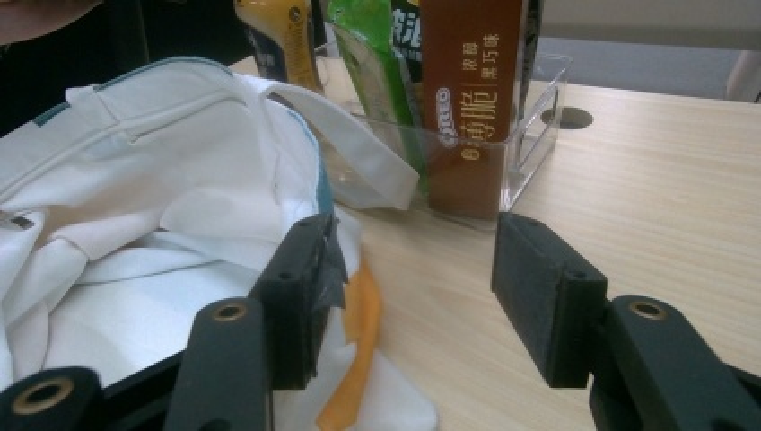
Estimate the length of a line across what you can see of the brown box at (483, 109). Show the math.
Physical size ≈ 5.5 cm
Edges: (424, 109), (516, 109)
Size in the image = 516 - 424 = 92 px
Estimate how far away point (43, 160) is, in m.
0.287
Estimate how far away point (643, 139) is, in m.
0.355
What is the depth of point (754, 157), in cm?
31.6
